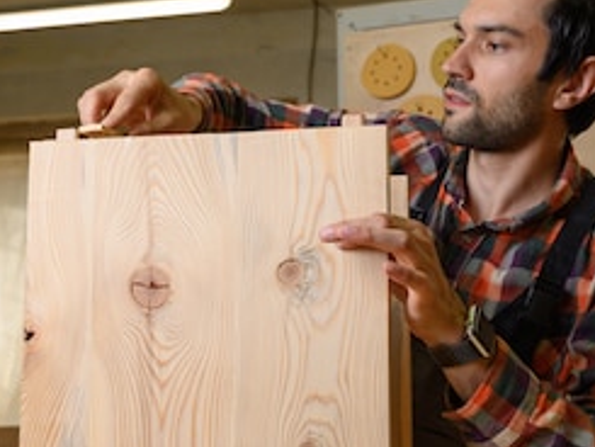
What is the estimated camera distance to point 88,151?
1138mm

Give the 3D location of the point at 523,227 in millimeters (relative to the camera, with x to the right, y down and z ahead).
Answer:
(352, 7, 1554)

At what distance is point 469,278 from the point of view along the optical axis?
61.8 inches

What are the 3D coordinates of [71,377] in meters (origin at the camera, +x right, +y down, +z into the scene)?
(-0.25, 0.17, 1.11)

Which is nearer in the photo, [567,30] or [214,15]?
[567,30]

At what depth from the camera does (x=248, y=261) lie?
1.08 metres

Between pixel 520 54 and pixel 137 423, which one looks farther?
pixel 520 54

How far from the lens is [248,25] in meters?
7.02

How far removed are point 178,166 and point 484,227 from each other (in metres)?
0.64

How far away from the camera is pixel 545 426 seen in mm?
1154

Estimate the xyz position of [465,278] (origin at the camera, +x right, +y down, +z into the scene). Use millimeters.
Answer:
(265, 87, 1575)

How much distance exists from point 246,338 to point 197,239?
12cm

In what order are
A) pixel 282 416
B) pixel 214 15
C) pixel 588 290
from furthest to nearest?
1. pixel 214 15
2. pixel 588 290
3. pixel 282 416

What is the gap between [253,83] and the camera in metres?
6.89

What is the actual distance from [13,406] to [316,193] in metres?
6.25

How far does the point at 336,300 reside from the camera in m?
1.05

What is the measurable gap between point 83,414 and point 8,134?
6.66m

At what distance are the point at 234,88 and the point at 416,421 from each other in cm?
66

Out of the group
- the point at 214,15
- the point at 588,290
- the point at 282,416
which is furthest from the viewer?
the point at 214,15

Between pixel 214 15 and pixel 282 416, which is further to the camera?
pixel 214 15

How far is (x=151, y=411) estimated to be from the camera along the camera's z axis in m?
1.08

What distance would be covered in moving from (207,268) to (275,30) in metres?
6.04

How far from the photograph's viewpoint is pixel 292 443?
1038mm
